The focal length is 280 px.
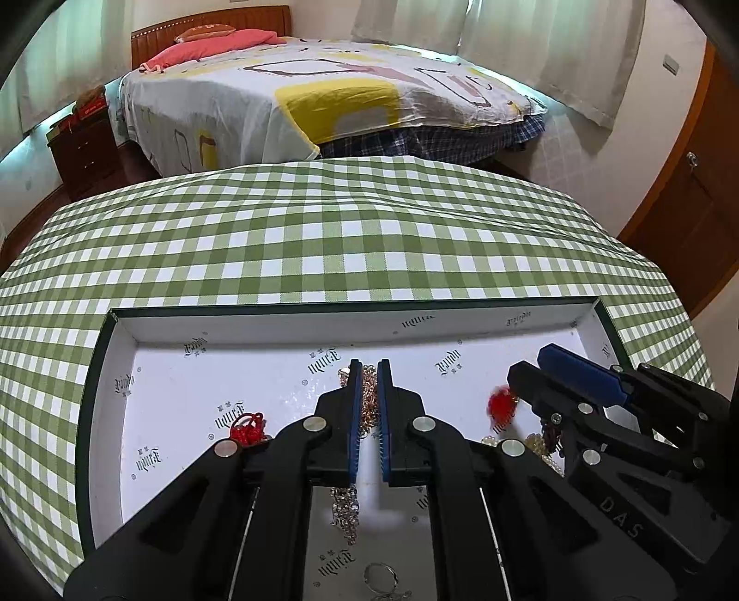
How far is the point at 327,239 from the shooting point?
0.659ft

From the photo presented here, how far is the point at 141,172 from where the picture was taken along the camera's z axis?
1167 mm

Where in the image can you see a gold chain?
(368, 397)

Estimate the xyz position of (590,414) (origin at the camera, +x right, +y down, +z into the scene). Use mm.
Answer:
(86, 45, 79)

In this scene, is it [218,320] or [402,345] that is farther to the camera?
[402,345]

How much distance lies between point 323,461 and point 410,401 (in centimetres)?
3.8

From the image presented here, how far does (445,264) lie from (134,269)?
25.0 centimetres

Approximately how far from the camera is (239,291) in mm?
175

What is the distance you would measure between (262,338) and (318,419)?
0.257ft

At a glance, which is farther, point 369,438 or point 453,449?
point 369,438

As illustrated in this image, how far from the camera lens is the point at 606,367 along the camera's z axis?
155mm

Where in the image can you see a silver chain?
(344, 508)

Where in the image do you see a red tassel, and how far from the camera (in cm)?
[500,407], 14.7 cm

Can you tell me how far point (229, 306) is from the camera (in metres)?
0.13

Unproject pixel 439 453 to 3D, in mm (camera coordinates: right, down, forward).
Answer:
(18, 41, 66)

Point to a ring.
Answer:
[380, 575]

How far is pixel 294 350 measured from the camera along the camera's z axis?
153 mm

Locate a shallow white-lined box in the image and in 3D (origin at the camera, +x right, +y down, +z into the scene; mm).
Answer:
[287, 323], at (-42, 13, 139)

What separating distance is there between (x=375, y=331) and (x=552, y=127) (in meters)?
1.59

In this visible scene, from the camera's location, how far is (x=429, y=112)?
46.5 cm

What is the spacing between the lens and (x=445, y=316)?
0.15 metres

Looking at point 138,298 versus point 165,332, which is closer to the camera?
point 165,332
